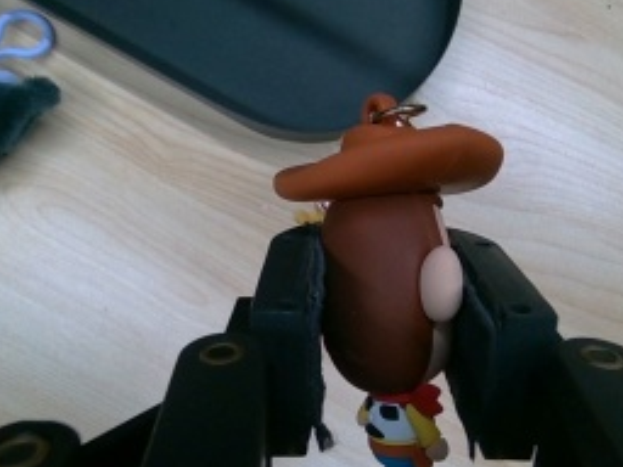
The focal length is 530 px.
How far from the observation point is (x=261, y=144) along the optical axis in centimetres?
29.1

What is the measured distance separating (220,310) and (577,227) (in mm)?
204

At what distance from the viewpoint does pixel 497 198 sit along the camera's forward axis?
28.9 centimetres

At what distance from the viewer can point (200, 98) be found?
28.3cm

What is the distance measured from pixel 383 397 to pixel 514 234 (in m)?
0.22

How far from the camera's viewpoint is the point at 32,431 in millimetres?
63

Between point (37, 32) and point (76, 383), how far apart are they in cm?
19.0

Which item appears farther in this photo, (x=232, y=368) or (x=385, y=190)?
(x=385, y=190)

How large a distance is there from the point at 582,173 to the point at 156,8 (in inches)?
9.84

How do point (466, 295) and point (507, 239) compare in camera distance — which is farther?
point (507, 239)

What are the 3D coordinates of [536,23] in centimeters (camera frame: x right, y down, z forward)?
(12.5, -11.7, 29.1)

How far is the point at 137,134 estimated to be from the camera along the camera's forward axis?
292 mm

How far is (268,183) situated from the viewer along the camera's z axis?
290 mm

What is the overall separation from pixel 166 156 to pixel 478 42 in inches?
7.16

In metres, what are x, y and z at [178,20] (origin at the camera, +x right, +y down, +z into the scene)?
(-0.071, -0.114, 0.290)

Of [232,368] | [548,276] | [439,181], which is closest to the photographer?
[232,368]

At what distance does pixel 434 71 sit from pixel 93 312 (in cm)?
22.8

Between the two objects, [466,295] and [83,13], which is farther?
[83,13]

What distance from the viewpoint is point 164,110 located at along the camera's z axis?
0.957ft

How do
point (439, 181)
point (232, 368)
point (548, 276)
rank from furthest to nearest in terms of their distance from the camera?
point (548, 276) → point (439, 181) → point (232, 368)

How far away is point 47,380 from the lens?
0.29 meters

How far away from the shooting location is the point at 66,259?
291mm

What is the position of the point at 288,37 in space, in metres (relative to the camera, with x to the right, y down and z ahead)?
(-0.012, -0.106, 0.290)
